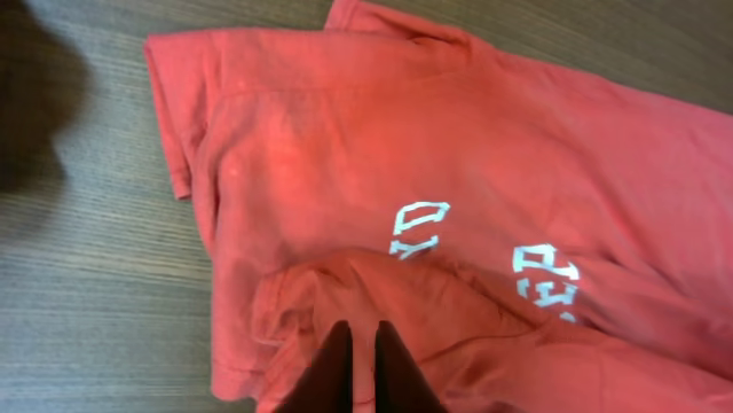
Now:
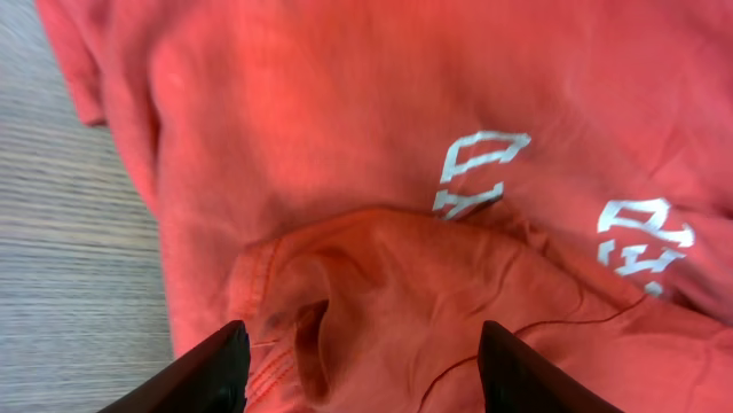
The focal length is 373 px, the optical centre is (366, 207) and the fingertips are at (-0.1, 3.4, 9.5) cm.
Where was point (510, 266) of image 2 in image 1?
[444, 291]
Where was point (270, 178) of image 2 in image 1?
[282, 231]
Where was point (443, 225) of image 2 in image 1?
[396, 262]
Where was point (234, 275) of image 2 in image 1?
[257, 294]
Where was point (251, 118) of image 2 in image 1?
[273, 193]
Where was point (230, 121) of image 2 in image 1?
[262, 195]
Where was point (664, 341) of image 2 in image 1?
[567, 349]
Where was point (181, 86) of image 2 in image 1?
[236, 176]
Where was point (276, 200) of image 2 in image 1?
[285, 245]
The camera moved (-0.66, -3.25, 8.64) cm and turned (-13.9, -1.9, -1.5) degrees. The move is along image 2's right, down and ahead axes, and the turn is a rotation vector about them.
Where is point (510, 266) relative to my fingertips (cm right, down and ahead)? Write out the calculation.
In image 1: (444, 291)
Lens distortion: small
With the camera's turn undone = (444, 291) rotated by (13.9, 1.9, 1.5) degrees = (454, 202)
Parallax in y = 202 - 266 = -64 px
Pixels from centre = 202 - 207 = -5 px
Depth = (focal length × move down - pixels from centre × move ahead) / parallax = (373 × (-3.25) - (-5) × 8.64) / (-64) = (-1212.25 - (-43.2)) / (-64) = -1169.05 / (-64) = 18.3 cm
Right of the camera = (x - centre x) × depth / focal length = (510 - 366) × 18.3 / 373 = 7.1 cm
Down from the camera = (y - centre y) × depth / focal length = (266 - 207) × 18.3 / 373 = 2.9 cm
Offset = (right, down, depth) - fingertips = (7.1, 2.9, 18.3) - (-0.1, 3.4, 9.5) = (7.2, -0.5, 8.8) cm
Between the fingers? no
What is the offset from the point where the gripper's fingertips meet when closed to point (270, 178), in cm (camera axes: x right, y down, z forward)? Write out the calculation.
In image 1: (282, 231)
Lens distortion: small
With the camera's turn undone = (282, 231) rotated by (13.9, 1.9, 1.5) degrees = (294, 138)
Parallax in y = 138 - 178 = -40 px
Pixels from centre = 138 - 207 = -69 px
Depth = (focal length × move down - pixels from centre × move ahead) / parallax = (373 × (-3.25) - (-69) × 8.64) / (-40) = (-1212.25 - (-596.16)) / (-40) = -616.09 / (-40) = 15.4 cm
Right of the camera = (x - centre x) × depth / focal length = (270 - 366) × 15.4 / 373 = -4.0 cm
Down from the camera = (y - centre y) × depth / focal length = (178 - 207) × 15.4 / 373 = -1.2 cm
Offset = (right, down, depth) - fingertips = (-4.0, -1.2, 15.4) - (-0.1, 3.4, 9.5) = (-3.9, -4.6, 5.9) cm
Between the fingers? no
